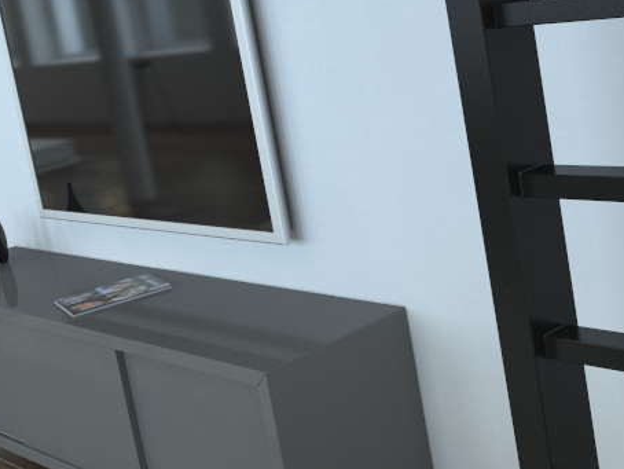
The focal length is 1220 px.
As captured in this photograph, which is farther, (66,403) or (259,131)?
(66,403)

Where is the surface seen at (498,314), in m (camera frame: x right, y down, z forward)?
(0.30, 0.13, 2.01)

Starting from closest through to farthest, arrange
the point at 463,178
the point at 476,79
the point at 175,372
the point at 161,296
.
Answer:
the point at 476,79 < the point at 463,178 < the point at 175,372 < the point at 161,296

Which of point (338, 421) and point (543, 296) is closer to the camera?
point (543, 296)

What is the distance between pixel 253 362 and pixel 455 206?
0.57 metres

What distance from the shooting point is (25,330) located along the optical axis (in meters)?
3.58

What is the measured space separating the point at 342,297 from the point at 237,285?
16.0 inches

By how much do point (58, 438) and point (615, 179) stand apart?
89.7 inches

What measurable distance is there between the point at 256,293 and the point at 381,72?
2.63 ft

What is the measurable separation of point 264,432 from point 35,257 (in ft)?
5.47

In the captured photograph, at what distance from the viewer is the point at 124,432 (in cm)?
330

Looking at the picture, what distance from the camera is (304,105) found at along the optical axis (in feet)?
9.96

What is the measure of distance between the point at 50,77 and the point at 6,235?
906 millimetres

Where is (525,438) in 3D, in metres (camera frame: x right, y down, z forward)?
(0.35, 0.33, 2.05)

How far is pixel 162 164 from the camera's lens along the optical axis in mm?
3474

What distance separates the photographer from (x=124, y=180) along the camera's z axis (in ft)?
12.0

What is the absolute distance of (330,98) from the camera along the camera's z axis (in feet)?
9.71

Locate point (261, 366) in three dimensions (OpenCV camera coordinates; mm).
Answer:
(-113, 293, 2744)

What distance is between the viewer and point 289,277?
3.29m

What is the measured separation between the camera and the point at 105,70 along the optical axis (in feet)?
11.7

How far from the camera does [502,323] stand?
2.01 meters

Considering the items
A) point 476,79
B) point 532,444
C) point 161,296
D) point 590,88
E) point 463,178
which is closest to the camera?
point 476,79
